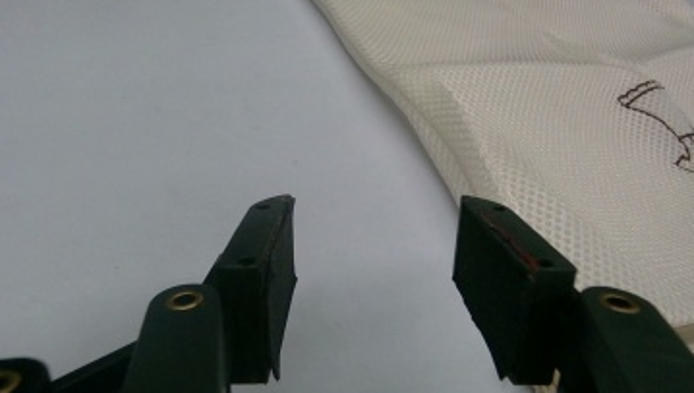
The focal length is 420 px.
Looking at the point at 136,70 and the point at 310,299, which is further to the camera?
the point at 136,70

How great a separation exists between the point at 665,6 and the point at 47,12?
538 mm

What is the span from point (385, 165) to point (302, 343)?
10.5 centimetres

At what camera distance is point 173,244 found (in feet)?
0.550

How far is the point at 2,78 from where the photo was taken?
0.215m

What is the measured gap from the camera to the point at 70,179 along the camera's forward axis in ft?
0.593

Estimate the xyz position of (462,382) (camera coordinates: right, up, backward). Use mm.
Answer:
(42, -68, -152)

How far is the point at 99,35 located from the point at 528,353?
28.6 cm

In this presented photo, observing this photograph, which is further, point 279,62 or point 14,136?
point 279,62

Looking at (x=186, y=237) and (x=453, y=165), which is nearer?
(x=186, y=237)

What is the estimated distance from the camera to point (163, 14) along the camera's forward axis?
0.923ft

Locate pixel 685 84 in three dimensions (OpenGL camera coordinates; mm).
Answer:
(264, 87, -334)

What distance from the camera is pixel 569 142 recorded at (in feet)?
0.826

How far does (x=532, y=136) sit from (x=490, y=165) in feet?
0.179

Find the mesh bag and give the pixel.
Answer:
(548, 120)

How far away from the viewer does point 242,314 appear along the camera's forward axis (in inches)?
2.88

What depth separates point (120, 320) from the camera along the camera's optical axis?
144mm

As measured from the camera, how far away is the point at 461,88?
9.68 inches
